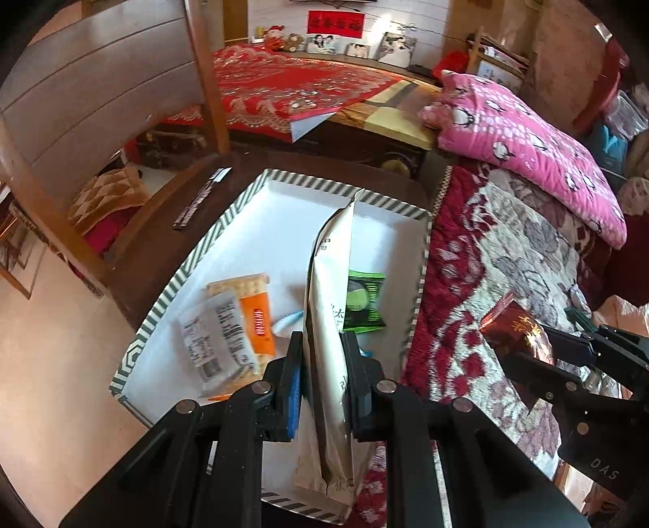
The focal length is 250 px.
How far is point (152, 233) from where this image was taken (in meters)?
0.293

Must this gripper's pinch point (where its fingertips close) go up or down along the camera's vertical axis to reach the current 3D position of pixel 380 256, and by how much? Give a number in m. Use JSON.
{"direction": "up", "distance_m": 0.055}

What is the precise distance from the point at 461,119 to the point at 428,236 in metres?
0.344

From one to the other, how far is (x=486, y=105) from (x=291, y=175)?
46.6 cm

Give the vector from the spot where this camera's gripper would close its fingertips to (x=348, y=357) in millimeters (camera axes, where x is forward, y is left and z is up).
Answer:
(-36, -10, 2)

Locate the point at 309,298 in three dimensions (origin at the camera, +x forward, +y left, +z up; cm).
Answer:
(10.4, 0.6, -1.1)

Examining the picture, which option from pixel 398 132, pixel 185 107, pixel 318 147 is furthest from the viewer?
pixel 318 147

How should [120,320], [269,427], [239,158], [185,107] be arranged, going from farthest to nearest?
[239,158]
[185,107]
[120,320]
[269,427]

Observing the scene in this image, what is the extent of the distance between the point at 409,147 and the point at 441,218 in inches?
9.71

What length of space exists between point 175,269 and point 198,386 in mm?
146

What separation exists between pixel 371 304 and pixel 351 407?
0.470ft

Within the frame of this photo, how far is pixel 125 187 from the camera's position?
579mm

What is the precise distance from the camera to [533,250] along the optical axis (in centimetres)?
33.2

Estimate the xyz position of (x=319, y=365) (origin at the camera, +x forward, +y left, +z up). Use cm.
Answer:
(8.7, 0.1, -3.4)

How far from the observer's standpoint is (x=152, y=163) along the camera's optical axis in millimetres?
1041

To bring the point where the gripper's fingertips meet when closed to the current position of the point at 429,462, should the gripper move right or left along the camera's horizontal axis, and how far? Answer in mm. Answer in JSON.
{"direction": "right", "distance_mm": 27}

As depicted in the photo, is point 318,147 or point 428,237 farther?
point 318,147

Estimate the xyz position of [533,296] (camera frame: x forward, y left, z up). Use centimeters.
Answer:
(26.0, -29.8, -3.2)

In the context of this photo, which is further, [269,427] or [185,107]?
[185,107]

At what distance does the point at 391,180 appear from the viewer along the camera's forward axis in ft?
1.216

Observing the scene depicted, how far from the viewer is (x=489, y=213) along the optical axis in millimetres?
378

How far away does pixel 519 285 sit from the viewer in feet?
0.890

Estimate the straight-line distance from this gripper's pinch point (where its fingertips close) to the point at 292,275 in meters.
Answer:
0.140

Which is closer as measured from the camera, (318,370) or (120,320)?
(318,370)

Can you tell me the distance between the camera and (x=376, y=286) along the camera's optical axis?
225mm

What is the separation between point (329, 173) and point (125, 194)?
646mm

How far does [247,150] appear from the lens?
40.8 cm
